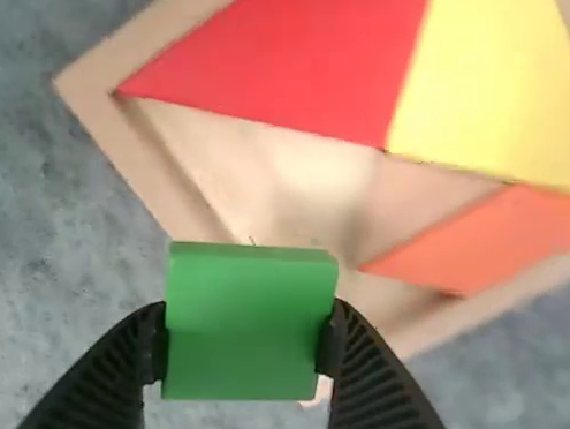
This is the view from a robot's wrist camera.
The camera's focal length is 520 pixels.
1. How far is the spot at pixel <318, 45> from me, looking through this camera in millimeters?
135mm
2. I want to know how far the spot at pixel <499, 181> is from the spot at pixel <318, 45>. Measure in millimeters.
65mm
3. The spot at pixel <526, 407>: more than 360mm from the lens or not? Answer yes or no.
no
